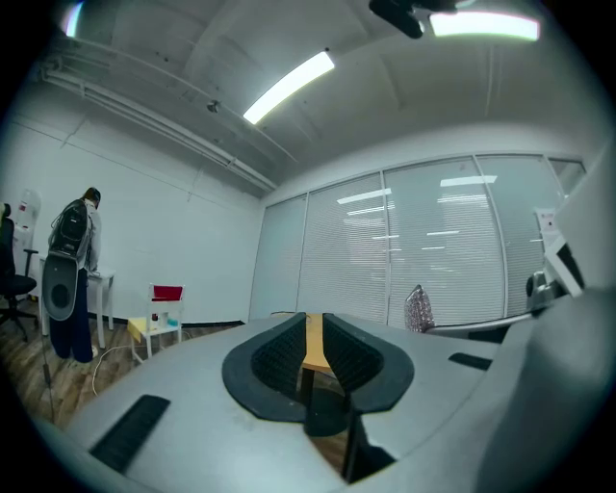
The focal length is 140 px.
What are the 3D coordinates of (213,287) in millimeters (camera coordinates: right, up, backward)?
(-1619, -698, -2086)

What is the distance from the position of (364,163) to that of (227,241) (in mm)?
2508

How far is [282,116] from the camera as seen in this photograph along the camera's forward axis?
82.55 inches

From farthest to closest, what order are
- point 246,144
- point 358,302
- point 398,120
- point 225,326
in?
point 246,144
point 225,326
point 398,120
point 358,302

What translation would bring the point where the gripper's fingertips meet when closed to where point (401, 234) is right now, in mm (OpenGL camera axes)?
(895, 162, -1197)

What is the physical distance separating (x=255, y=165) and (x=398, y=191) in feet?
8.835

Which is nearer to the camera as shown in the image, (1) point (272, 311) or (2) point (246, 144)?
(1) point (272, 311)

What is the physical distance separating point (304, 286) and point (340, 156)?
6.573ft

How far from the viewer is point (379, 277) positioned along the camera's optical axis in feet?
4.373

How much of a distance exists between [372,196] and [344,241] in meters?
0.628

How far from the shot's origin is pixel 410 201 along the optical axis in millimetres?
1318

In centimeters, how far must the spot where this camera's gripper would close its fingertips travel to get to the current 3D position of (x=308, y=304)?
174.3

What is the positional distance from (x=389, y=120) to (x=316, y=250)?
2288 millimetres

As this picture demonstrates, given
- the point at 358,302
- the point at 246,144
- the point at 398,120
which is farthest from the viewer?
the point at 246,144

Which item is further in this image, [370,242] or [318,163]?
[318,163]

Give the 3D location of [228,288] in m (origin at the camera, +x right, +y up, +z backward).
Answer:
(-1.434, -0.750, -2.270)

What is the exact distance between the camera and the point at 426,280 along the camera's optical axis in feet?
3.533

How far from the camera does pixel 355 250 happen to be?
155.8 cm

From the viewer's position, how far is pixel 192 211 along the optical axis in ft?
6.415

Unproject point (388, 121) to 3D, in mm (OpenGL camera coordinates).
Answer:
(1179, 1892, -1660)

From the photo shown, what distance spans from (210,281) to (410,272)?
2.738 m

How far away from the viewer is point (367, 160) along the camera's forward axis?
68.43 inches

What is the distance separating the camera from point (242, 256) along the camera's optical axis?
2.525m

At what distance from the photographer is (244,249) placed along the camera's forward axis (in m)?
2.579

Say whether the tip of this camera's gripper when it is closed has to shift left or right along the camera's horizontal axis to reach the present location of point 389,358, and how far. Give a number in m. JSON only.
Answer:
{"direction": "right", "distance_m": 0.028}

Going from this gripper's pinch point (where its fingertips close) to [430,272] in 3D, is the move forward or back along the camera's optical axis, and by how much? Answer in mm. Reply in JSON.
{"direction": "forward", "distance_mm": 962}

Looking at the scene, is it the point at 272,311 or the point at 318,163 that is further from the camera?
the point at 318,163
